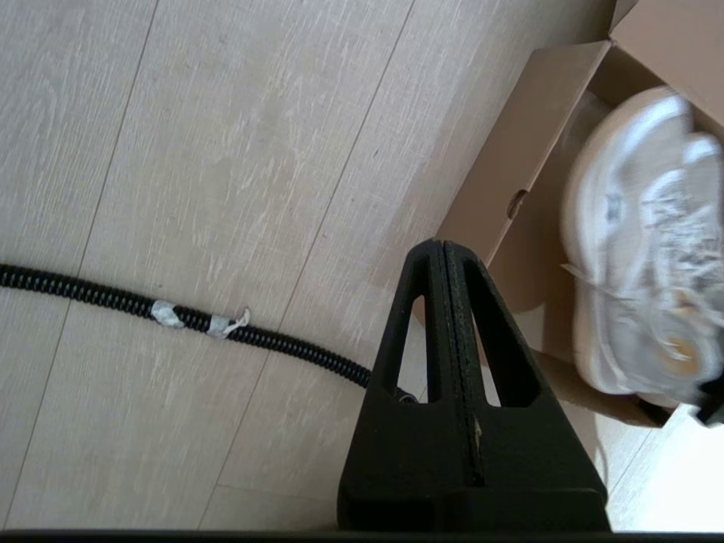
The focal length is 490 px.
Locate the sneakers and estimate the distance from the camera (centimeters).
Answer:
(640, 250), 44.6 centimeters

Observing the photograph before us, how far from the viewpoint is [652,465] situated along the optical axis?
770 mm

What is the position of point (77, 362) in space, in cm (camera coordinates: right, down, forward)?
(-31.0, 9.9, 55.7)

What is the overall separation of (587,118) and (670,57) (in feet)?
0.41

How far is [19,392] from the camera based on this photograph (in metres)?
0.56

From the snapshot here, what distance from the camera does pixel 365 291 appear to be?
23.09 inches

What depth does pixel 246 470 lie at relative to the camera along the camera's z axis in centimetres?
63.7

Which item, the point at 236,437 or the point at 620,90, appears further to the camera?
the point at 236,437

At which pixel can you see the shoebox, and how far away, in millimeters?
(519, 196), 450 millimeters

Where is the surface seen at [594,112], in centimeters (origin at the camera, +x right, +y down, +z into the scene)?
(26.5, -18.1, 54.2)

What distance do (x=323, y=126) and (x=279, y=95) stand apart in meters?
0.05

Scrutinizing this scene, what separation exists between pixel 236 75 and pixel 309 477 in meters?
0.50

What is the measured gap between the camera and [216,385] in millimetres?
593

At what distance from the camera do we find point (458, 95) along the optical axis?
20.80 inches

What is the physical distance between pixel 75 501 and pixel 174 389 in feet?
0.62

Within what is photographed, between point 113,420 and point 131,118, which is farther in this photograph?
point 113,420

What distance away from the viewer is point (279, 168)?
1.727ft

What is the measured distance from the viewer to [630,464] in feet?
2.49
